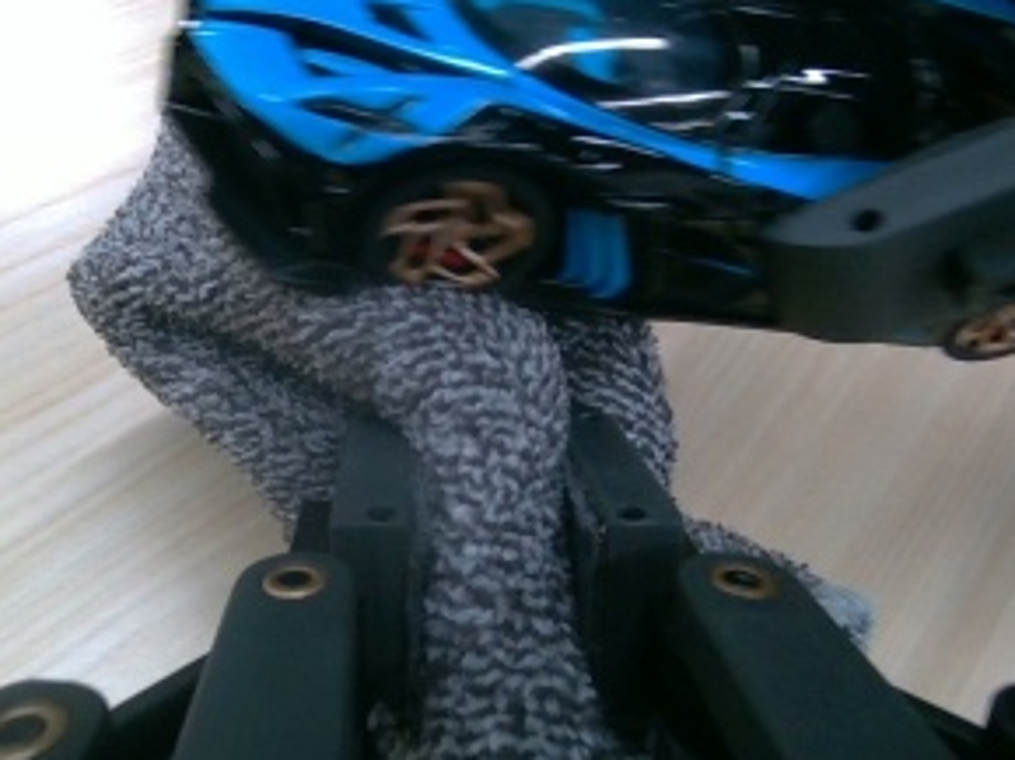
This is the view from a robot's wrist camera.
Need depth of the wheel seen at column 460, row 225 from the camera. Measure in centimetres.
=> 9
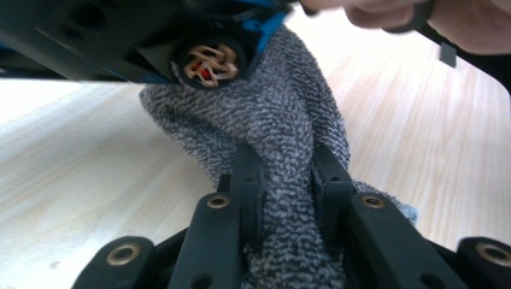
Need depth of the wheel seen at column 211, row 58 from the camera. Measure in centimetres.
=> 7
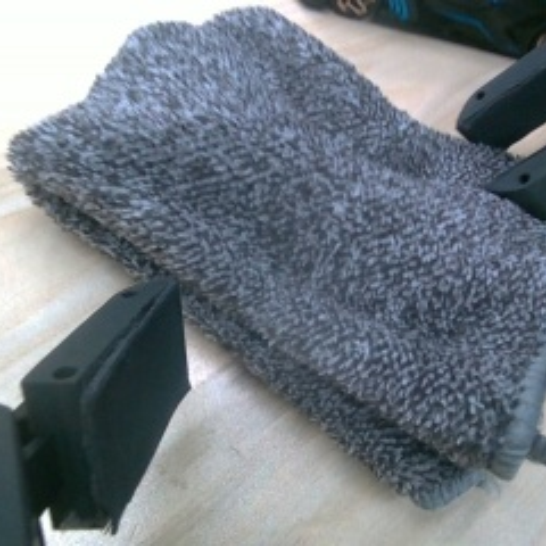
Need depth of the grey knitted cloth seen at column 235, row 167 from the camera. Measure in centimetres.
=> 10
